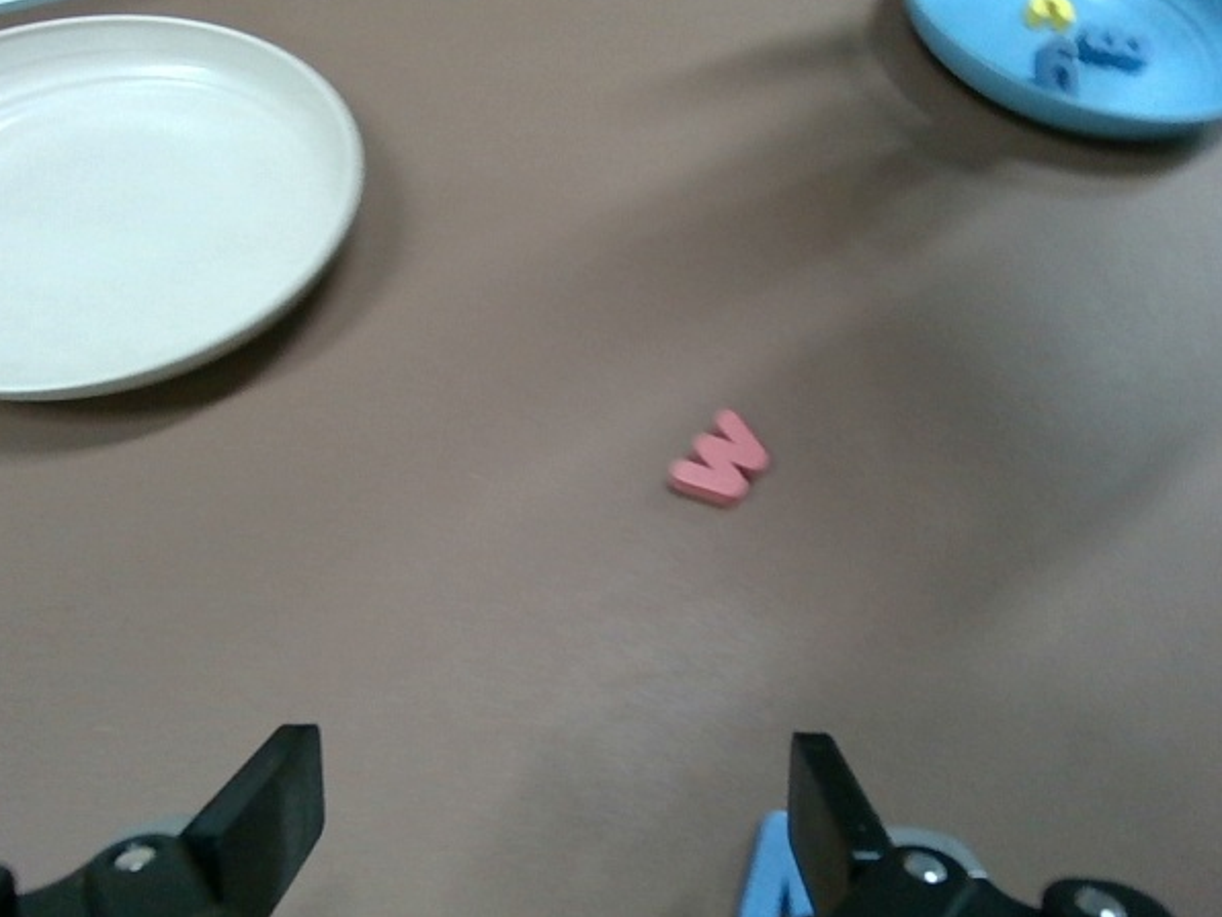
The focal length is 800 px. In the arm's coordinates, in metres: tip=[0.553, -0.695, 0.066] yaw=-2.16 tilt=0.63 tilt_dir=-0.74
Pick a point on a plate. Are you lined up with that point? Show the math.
Plate: pixel (156, 173)
Where the gripper would land if it went straight down: (545, 815)
Gap right in the image ≈ -0.167 m
Gap up in the image ≈ 0.243 m
Image right, in the arm's axes = (cos(yaw), sin(yaw)) = (cos(-2.16), sin(-2.16)) = (-0.556, -0.831)
Image up, in the arm's axes = (-sin(yaw), cos(yaw)) = (0.831, -0.556)
Move = gap right · image right + gap up · image up = -0.167 · (-0.556, -0.831) + 0.243 · (0.831, -0.556) = (0.295, 0.004) m
Target = tip + move = (0.553, -0.695) + (0.295, 0.004) = (0.848, -0.691) m
Distance to move = √(0.295² + 0.004²) = 0.295 m
Lined up (within 0.02 m)? 0.295 ≥ 0.02, so no
